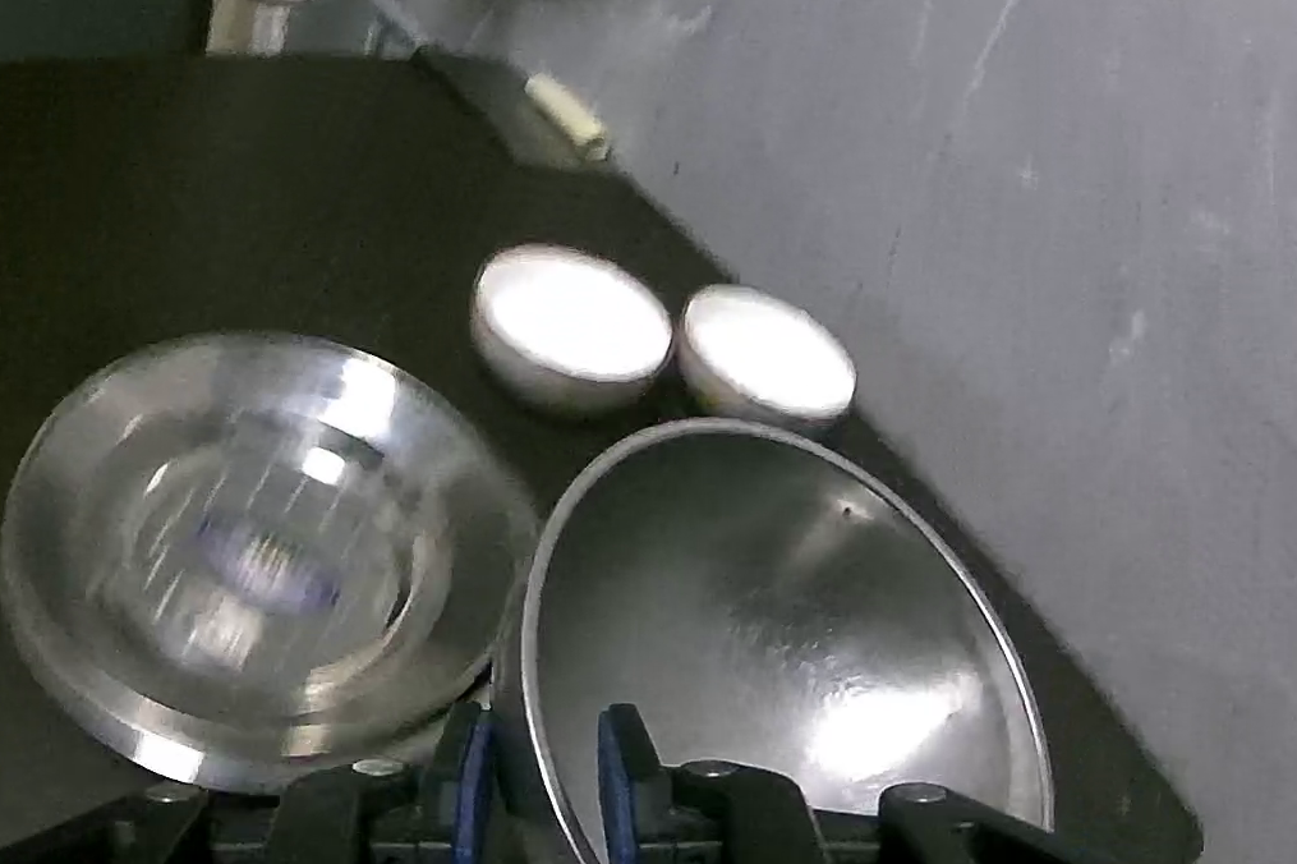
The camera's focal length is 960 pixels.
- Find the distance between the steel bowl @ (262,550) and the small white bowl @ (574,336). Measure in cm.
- approx. 16.7 cm
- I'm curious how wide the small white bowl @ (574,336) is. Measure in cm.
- approx. 8.2 cm
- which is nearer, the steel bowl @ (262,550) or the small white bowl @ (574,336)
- the steel bowl
